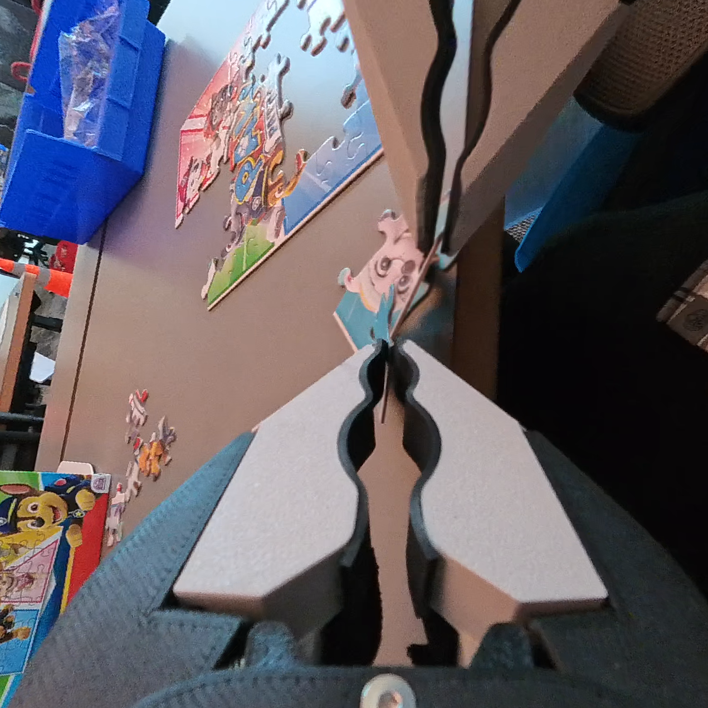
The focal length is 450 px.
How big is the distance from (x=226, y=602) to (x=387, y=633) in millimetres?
115

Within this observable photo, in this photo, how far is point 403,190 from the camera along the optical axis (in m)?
0.127

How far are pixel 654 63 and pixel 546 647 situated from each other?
0.905 ft

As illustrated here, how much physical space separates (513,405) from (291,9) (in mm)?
305

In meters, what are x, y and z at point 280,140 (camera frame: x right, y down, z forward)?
(-0.044, -0.133, 0.303)

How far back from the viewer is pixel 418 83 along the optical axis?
0.108 m

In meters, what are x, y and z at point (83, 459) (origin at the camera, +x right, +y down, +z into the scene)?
(-0.288, 0.118, 0.505)

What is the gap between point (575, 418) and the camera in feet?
0.759

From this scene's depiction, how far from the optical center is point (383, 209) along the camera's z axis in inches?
8.27

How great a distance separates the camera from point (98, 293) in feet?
1.988

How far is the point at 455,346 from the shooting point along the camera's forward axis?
0.528ft

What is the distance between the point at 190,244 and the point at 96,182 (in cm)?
25.7

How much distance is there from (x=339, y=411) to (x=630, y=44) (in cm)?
25.8

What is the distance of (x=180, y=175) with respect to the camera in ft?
1.463

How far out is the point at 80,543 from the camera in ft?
1.281

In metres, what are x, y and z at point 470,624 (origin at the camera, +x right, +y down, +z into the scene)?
(0.018, 0.042, 0.064)

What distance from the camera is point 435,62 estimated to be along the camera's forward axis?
105 millimetres
